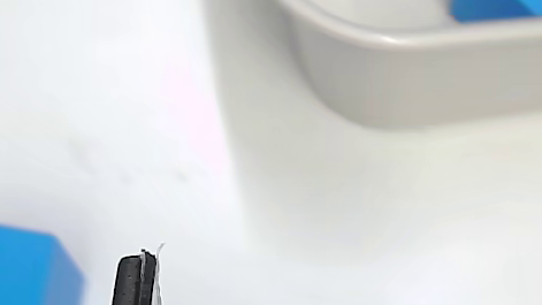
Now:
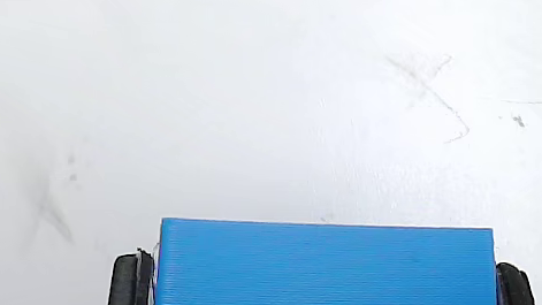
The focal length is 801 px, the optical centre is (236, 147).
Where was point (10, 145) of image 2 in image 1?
out of view
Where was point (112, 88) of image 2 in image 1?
out of view
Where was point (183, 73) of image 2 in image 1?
out of view
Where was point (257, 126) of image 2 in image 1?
[12, 174]
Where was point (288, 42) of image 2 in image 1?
[35, 132]
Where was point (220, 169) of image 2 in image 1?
out of view
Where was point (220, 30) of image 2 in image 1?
[5, 122]
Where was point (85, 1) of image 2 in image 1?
out of view
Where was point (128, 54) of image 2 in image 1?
out of view
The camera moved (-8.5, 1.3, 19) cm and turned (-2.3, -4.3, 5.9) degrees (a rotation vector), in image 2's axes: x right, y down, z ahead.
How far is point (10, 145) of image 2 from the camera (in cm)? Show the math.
Same point in image 1: out of view, so can't triangulate
Estimated depth ≈ 20.1 cm
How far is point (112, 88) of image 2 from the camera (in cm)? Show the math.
Same point in image 1: out of view, so can't triangulate
Estimated depth ≈ 20.3 cm
